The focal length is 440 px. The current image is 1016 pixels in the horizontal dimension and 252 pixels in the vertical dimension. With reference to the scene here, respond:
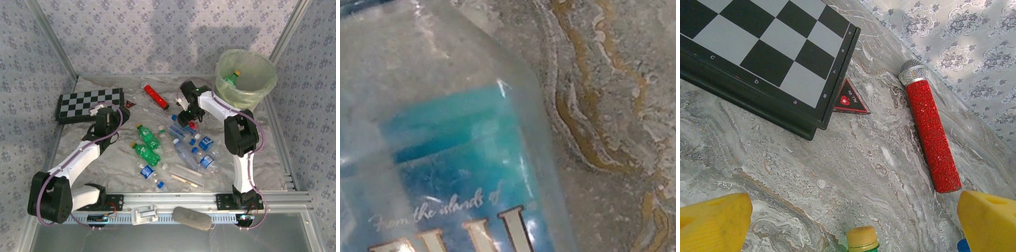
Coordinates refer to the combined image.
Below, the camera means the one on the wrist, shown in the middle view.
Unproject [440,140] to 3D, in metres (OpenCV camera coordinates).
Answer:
(-0.013, 0.003, 0.084)

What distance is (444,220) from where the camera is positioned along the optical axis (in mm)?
86

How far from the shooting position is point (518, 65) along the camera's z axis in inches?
5.20

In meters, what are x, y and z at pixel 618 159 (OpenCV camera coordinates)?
(0.035, 0.011, 0.139)

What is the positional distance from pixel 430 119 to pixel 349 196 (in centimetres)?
2.3

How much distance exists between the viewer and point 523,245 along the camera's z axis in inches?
3.50

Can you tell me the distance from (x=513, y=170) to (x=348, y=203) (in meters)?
0.03

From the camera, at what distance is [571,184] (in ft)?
0.47

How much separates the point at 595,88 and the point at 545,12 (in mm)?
27

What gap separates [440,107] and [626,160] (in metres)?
0.08

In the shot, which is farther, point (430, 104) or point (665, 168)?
point (665, 168)

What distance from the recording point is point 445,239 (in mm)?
87

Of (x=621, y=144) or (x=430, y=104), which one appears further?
(x=621, y=144)

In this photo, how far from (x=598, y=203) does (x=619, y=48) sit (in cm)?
5.0

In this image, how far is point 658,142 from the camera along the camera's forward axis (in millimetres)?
136

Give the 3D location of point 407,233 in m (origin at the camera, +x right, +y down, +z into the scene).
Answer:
(-0.020, 0.021, 0.087)

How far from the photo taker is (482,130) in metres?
0.08

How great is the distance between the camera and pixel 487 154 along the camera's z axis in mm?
84

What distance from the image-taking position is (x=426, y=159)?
0.275ft

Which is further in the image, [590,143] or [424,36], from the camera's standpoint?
[590,143]

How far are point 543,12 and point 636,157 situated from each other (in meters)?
0.05
